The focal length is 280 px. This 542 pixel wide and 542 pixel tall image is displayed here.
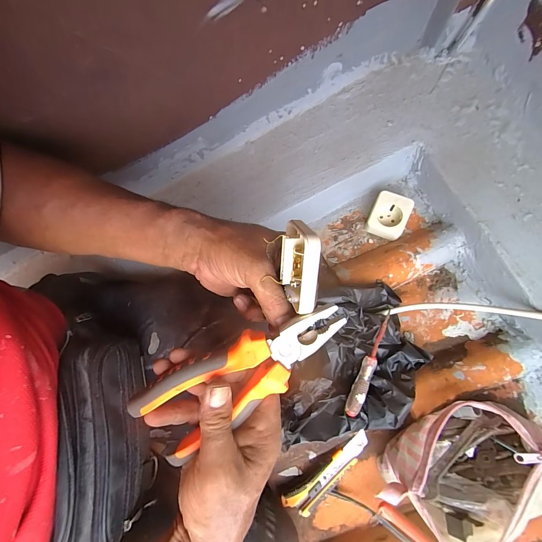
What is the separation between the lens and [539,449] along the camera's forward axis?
1.032ft

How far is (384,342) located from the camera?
41.7 centimetres

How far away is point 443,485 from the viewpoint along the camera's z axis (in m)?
0.357

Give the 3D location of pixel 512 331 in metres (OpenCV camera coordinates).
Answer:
(0.344, 0.086, 0.398)

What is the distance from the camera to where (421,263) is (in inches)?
16.59

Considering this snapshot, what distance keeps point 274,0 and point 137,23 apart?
14.0cm

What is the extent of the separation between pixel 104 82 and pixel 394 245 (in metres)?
0.433

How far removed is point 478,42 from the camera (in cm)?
39.3

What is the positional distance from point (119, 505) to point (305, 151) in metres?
0.475

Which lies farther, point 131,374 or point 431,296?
point 431,296

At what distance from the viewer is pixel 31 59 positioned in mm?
251

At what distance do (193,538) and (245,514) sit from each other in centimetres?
4.1

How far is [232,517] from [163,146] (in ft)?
1.384

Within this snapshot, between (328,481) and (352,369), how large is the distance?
16.2 cm

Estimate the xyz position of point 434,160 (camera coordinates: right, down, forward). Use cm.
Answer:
(23.9, -16.2, 40.8)

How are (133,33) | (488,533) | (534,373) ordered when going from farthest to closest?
(534,373), (488,533), (133,33)

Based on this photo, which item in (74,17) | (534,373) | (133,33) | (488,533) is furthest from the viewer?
(534,373)

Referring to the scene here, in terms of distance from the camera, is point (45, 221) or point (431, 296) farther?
point (431, 296)

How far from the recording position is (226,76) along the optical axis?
0.338 metres

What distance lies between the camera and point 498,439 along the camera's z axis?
1.218 ft

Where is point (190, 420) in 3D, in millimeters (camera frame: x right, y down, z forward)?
(-74, 137, 256)

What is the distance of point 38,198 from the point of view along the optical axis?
0.261 meters

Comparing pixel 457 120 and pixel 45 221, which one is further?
pixel 457 120
